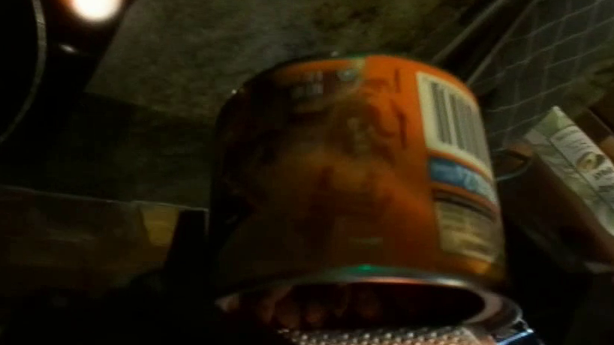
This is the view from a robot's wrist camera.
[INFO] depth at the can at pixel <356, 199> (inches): 4.7
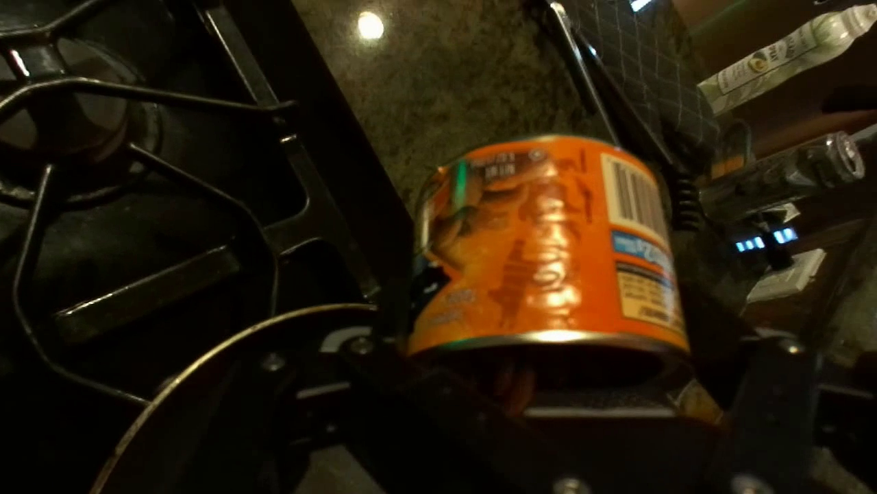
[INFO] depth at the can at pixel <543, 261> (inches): 4.9
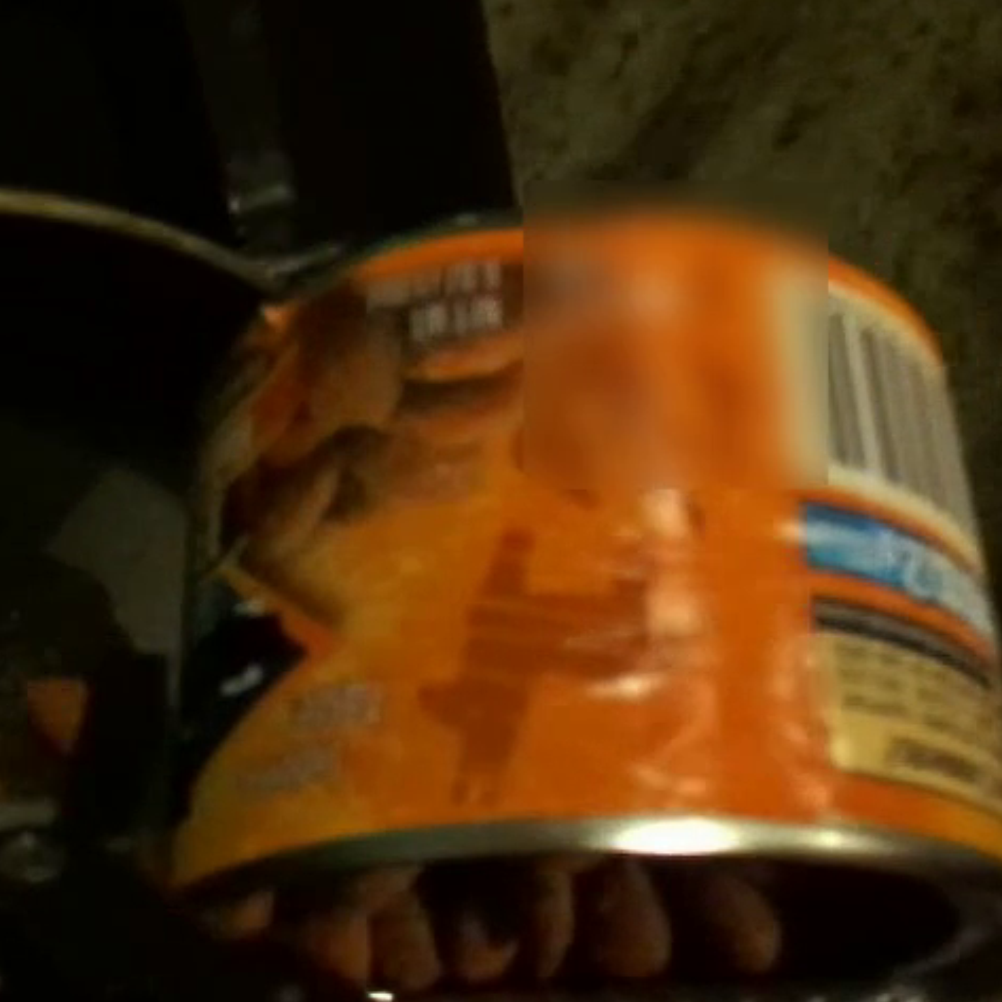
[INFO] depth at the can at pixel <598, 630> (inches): 4.9
